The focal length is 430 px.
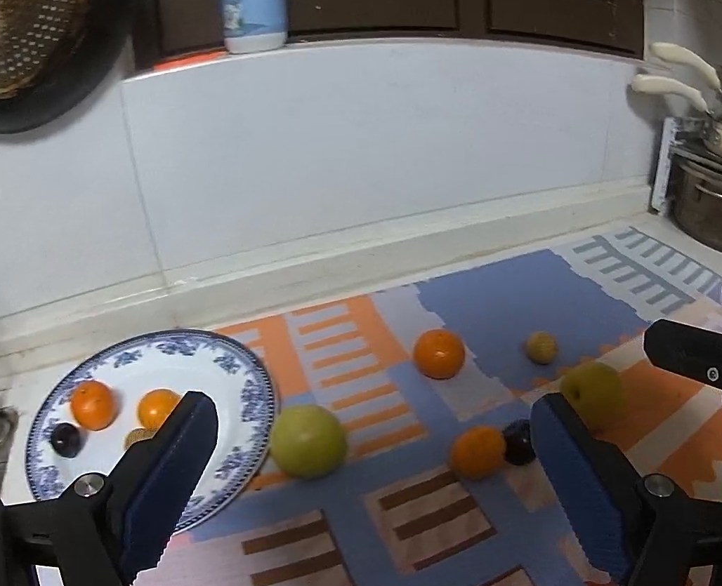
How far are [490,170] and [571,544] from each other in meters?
0.400

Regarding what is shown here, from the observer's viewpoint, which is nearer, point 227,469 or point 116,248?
point 227,469

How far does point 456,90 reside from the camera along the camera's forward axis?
1.333ft

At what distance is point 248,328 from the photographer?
39.9 centimetres

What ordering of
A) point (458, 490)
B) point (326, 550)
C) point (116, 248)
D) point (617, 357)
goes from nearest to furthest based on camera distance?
1. point (326, 550)
2. point (458, 490)
3. point (617, 357)
4. point (116, 248)

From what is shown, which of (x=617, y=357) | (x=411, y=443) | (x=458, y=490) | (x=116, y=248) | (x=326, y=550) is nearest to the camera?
(x=326, y=550)

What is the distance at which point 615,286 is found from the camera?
423 millimetres

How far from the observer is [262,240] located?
1.358ft

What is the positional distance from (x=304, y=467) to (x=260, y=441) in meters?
0.045

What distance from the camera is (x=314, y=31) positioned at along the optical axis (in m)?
0.388

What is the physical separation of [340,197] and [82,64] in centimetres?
27.5

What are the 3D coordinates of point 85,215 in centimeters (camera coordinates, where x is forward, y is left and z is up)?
(33.2, 25.3, 6.9)

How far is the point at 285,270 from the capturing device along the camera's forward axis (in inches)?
16.63

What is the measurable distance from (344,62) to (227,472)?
1.143 feet

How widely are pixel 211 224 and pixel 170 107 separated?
11.9cm

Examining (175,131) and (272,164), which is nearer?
(175,131)

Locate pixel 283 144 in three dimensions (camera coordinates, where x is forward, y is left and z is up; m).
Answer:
(0.374, 0.072, 0.136)

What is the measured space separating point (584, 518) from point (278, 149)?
37.1cm

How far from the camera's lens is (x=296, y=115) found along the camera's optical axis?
0.365m

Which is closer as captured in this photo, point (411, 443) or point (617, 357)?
point (411, 443)

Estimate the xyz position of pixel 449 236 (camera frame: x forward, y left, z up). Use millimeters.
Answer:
(476, -100, 64)

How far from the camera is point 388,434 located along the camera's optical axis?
29.0cm

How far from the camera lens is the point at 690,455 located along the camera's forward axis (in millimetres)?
228
